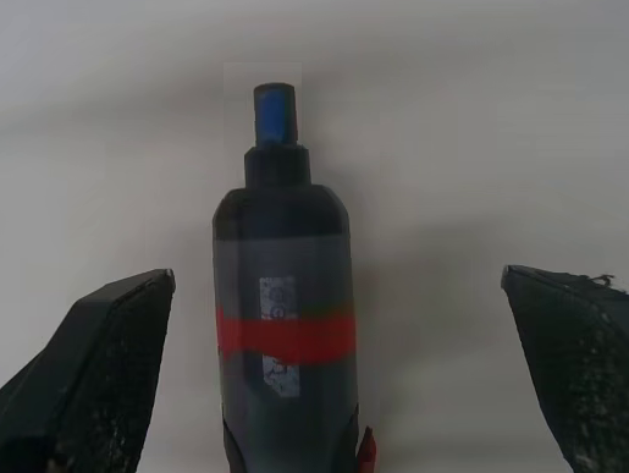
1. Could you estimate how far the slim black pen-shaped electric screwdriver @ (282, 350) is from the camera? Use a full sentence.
Looking through the camera, the slim black pen-shaped electric screwdriver @ (282, 350) is about 11.5 cm away.
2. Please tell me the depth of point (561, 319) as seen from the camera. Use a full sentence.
Point (561, 319) appears at a camera distance of 8.0 cm.
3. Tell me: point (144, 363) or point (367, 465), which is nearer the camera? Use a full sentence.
Of the two, point (144, 363) and point (367, 465), the one nearest the camera is point (144, 363).
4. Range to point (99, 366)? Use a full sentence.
Looking through the camera, point (99, 366) is about 6.5 cm away.
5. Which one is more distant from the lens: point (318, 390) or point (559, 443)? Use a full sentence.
In terms of distance to the camera, between point (318, 390) and point (559, 443) the larger belongs to point (318, 390).
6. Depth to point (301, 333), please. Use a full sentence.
The camera is separated from point (301, 333) by 11.5 cm.
